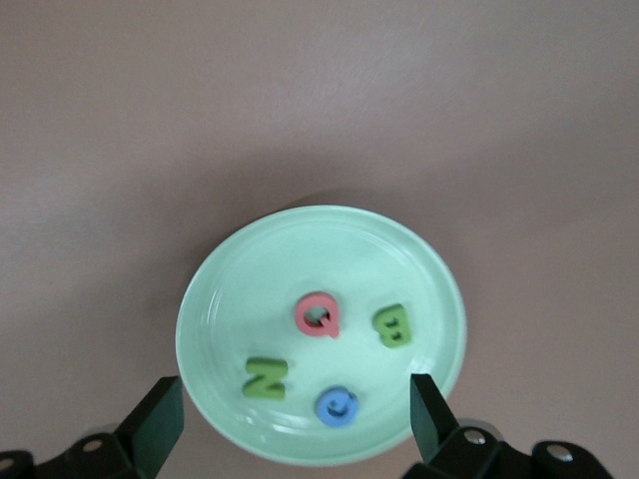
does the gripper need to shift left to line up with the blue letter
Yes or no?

no

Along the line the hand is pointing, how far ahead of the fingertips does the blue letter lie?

~12.3 cm

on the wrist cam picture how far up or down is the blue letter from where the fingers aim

8.2 cm down

